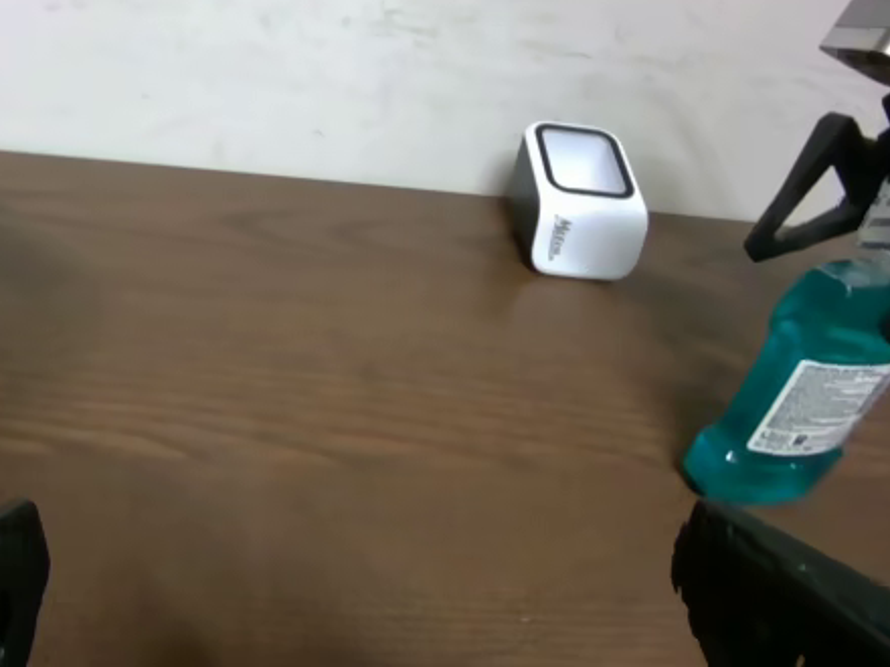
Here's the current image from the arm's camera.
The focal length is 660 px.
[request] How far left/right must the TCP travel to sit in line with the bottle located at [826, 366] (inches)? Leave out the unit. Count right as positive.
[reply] 8.0
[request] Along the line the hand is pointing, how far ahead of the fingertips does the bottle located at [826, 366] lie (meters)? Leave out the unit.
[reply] 0.172
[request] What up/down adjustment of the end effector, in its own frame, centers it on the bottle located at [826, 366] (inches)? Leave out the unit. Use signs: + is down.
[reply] 3.0
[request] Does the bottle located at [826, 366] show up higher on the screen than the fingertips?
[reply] yes
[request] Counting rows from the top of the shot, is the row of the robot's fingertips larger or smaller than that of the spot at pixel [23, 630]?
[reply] smaller
